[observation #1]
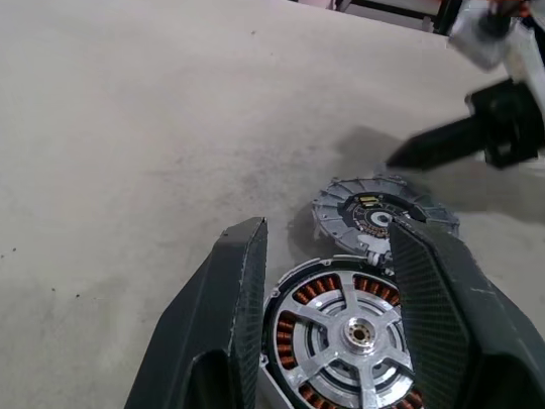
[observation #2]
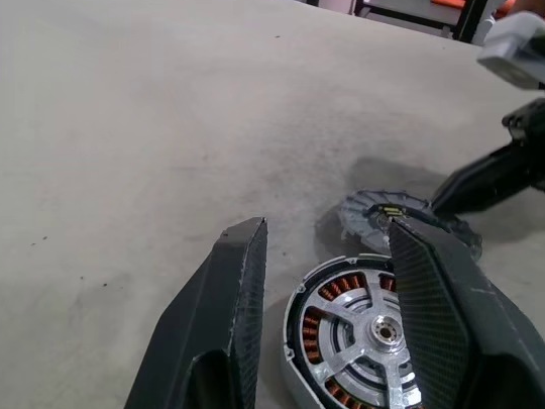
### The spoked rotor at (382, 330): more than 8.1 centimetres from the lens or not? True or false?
true

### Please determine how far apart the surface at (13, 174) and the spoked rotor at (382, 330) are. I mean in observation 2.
About 26.1 centimetres, straight-line.

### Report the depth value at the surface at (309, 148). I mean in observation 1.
Maybe 32.3 centimetres.

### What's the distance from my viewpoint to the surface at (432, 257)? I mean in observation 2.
Its depth is about 7.5 centimetres.

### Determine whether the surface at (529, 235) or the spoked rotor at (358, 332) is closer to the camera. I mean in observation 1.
The spoked rotor at (358, 332) is nearer the lens.

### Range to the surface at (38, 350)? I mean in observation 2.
The surface at (38, 350) sits about 18.8 centimetres away.

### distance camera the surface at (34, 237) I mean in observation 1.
Maybe 24.0 centimetres.

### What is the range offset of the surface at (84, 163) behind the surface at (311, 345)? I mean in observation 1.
12.3 centimetres more distance.

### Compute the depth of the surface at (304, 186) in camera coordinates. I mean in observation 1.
The depth is 28.9 centimetres.

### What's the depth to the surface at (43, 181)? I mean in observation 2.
Estimated at 27.5 centimetres.

